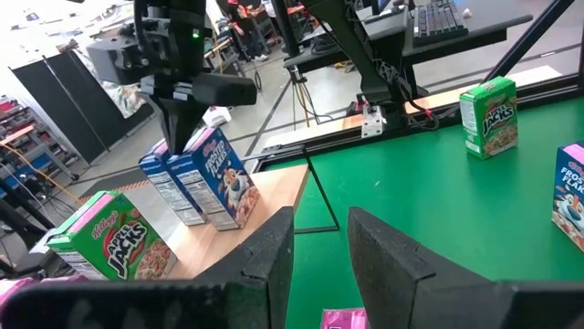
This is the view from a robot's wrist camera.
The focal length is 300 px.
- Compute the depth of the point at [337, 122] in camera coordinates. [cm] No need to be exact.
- Looks like 87 cm.
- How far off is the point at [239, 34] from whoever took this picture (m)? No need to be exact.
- Its depth is about 5.07 m.
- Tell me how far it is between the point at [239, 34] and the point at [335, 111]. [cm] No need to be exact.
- I get 305 cm.
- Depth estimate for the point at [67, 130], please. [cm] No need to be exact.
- 432 cm or so.
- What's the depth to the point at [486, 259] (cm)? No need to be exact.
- 39 cm or so.
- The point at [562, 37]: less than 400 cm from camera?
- yes
